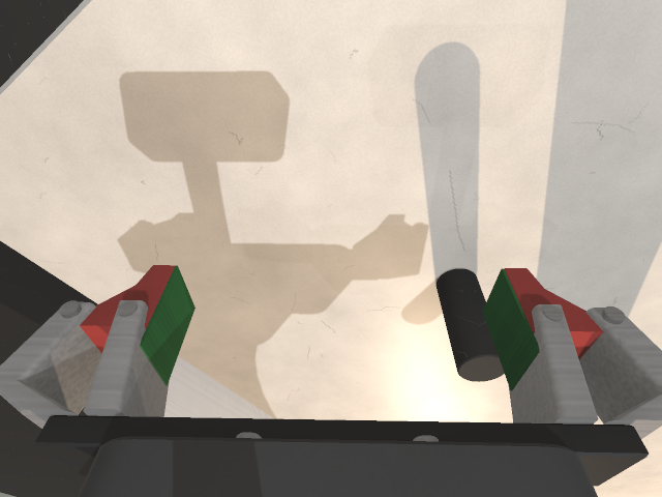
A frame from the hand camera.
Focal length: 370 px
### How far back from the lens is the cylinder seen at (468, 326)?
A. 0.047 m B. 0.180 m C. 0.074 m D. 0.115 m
B.

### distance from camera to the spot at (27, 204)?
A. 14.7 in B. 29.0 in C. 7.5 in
C.

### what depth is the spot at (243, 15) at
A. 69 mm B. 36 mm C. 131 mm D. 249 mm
C.

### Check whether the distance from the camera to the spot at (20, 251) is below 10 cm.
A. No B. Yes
A.

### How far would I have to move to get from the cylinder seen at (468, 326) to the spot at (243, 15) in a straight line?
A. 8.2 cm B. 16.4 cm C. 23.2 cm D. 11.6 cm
B.

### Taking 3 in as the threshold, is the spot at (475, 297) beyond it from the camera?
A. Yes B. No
A.

